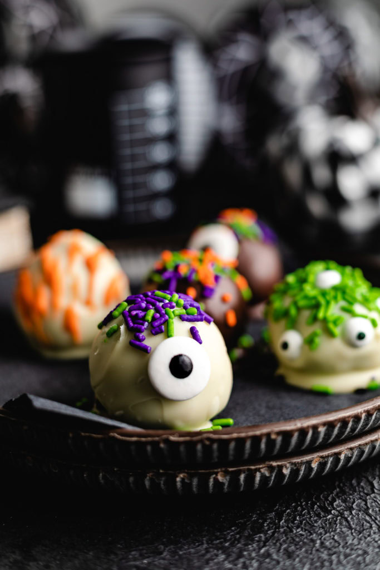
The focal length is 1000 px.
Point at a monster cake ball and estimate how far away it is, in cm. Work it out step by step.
Location: (160, 363)
Edge pixels: (103, 321), (222, 407)
Apparent size = √((222 - 103)² + (407 - 321)²) = 147 px
True size ≈ 4.2 cm
Distance from the camera = focal length × true size / apparent size = 1000 × 4.2 / 147 = 28.6 cm
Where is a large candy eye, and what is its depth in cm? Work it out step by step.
Location: (179, 368)
Edge pixels: (172, 399), (185, 336)
Apparent size = √((185 - 172)² + (399 - 336)²) = 64 px
True size ≈ 1.8 cm
Distance from the camera = focal length × true size / apparent size = 1000 × 1.8 / 64 = 28.1 cm
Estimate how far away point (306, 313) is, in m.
0.314
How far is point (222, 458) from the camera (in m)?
0.262
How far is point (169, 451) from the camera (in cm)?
25.9
